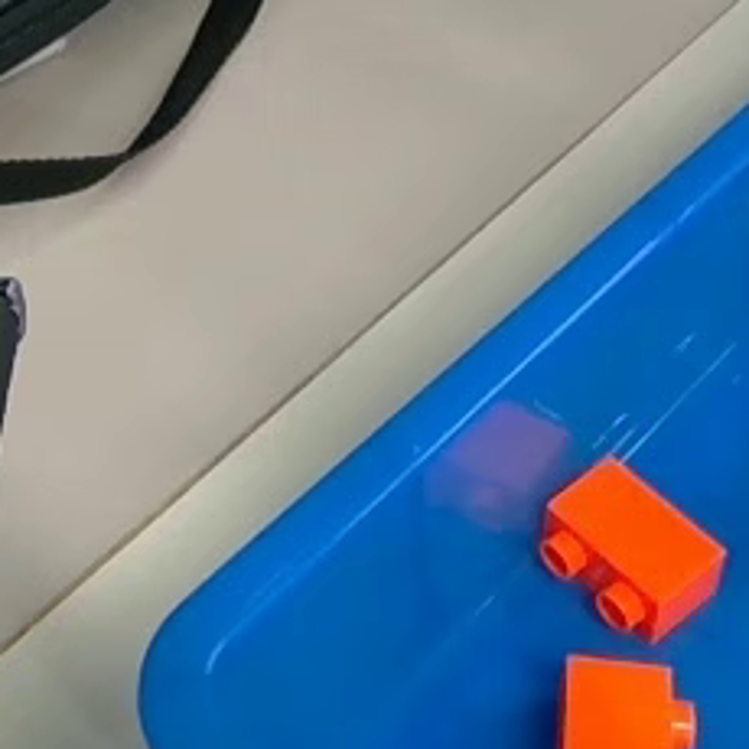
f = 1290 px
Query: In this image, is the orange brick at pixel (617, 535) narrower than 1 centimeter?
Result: no
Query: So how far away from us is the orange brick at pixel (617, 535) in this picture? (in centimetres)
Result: 23.6 centimeters
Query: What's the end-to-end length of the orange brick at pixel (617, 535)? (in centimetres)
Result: 3.2 centimeters
